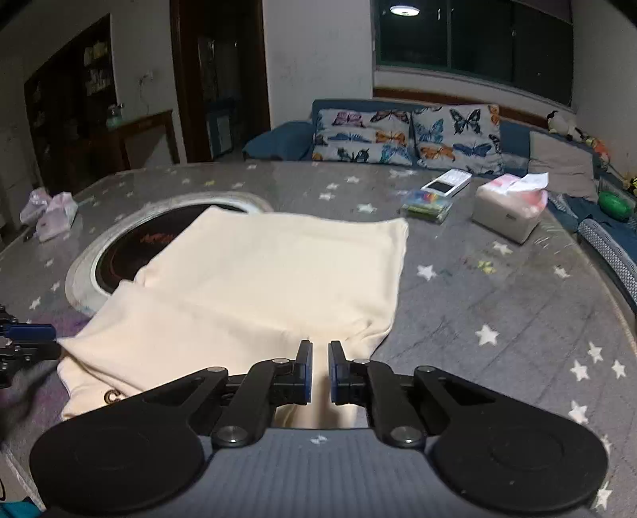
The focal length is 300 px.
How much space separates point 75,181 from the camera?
94.46 inches

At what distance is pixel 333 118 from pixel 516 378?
192.9 cm

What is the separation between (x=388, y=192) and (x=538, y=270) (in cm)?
26.5

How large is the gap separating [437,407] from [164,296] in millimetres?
253

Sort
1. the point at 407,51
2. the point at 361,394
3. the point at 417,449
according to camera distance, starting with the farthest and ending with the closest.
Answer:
the point at 407,51 > the point at 361,394 > the point at 417,449

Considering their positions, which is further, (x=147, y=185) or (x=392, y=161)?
(x=392, y=161)

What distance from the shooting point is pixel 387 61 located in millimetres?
2102

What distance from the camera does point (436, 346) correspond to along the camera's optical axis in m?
0.213

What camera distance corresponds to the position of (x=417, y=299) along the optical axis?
0.256 metres

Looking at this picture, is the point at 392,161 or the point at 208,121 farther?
the point at 208,121

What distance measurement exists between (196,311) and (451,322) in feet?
0.707

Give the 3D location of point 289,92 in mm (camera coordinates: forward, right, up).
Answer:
(1886, -211, 1355)

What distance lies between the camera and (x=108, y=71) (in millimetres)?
1934

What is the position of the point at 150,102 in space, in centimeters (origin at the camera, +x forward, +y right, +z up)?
(205.4, -154.0, 158.5)

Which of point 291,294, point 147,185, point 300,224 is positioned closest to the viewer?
point 291,294

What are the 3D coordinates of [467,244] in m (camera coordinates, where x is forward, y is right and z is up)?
(0.329, 0.182, 0.038)

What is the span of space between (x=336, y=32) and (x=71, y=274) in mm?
2144

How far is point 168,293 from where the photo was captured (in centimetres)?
26.6

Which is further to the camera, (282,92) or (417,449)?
(282,92)

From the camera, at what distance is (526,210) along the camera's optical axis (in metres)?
0.305

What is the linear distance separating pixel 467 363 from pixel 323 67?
2179mm

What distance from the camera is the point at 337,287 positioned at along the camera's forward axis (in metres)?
0.264

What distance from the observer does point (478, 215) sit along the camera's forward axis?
36.4cm
